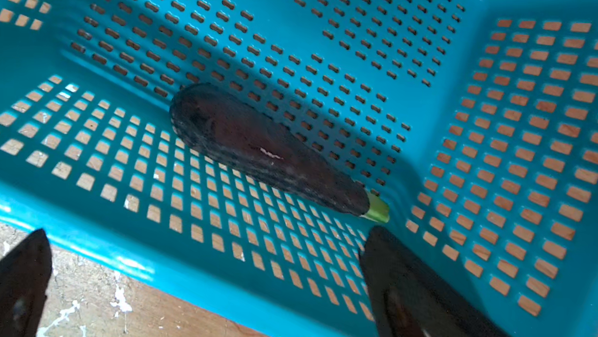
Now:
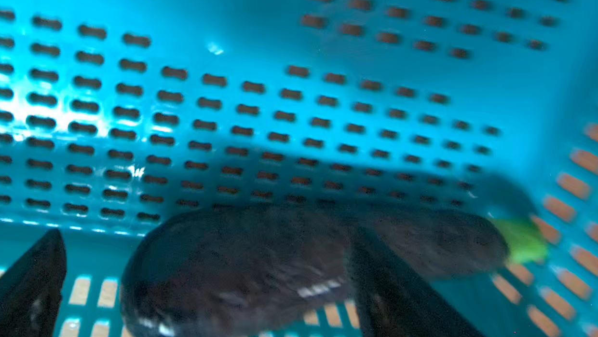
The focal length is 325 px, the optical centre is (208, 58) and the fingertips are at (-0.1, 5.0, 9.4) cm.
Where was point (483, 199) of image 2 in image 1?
[397, 173]
